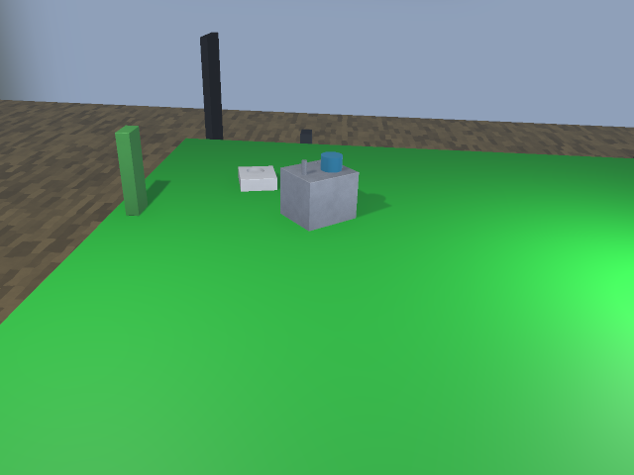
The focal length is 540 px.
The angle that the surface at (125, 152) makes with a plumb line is 0°.
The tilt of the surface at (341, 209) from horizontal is 90°.
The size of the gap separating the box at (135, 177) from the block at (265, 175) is 16 cm.
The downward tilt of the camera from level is 26°.
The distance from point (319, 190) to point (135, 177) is 28 cm.
